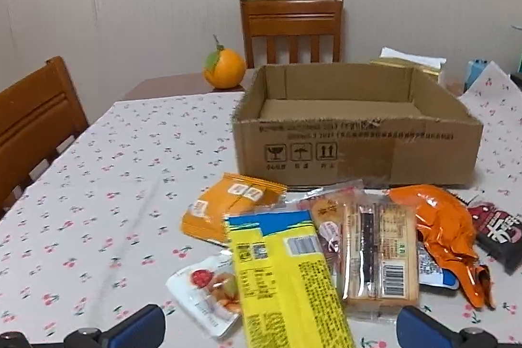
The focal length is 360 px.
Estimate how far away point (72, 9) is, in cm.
115.9
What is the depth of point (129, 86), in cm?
141.0
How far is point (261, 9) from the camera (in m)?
1.150
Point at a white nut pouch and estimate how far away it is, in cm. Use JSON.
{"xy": [209, 290], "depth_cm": 24.3}
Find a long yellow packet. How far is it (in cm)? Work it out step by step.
Pixel: (295, 314)
Endpoints: (243, 320), (340, 302)
Apparent size = √((340 - 243)² + (320 - 302)²) = 99 px
Actual size ≈ 6.3 cm
Depth = focal length · actual size / apparent size = 360 · 6.3 / 99 = 22.9 cm
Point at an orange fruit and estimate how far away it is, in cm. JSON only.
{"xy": [225, 68], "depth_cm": 60.7}
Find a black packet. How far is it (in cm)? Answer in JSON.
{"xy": [506, 233], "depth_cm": 27.2}
